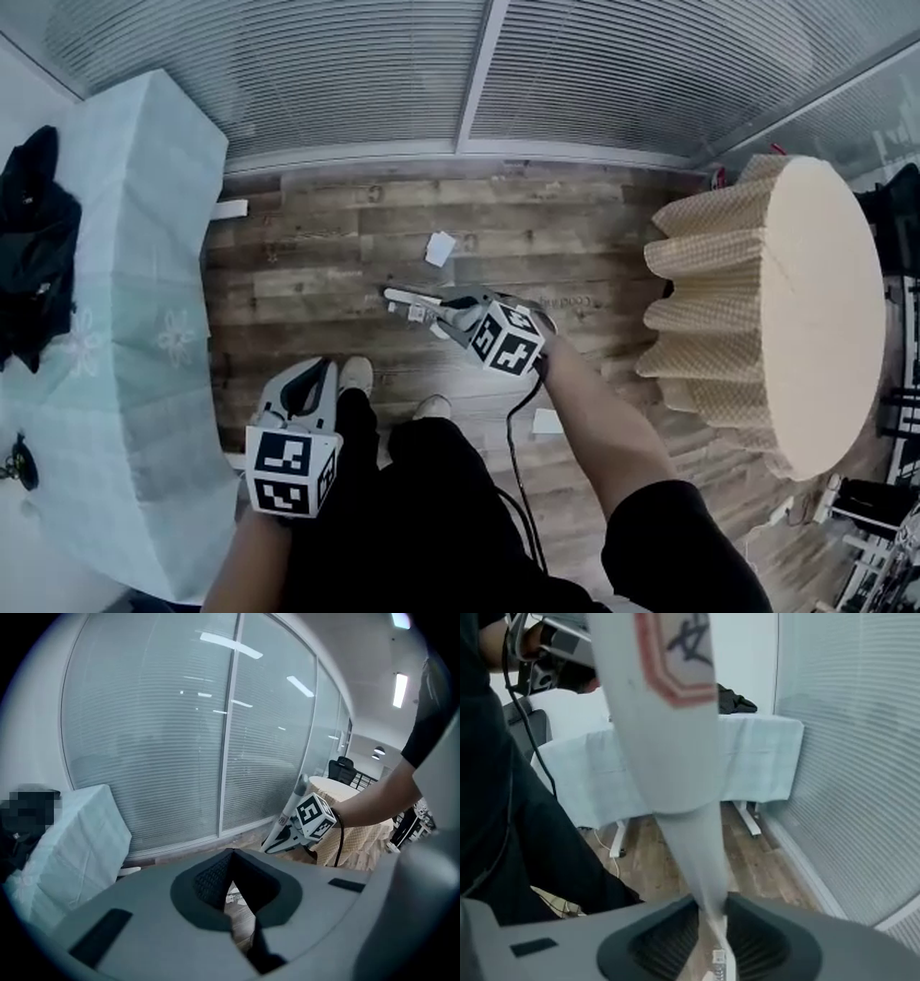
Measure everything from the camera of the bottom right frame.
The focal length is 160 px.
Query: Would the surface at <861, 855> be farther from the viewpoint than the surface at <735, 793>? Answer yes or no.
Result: No.
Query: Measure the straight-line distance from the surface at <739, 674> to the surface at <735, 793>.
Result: 31.2 inches.
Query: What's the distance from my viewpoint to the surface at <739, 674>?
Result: 36.3 inches.
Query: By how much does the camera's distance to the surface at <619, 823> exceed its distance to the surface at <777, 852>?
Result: 10.2 inches.
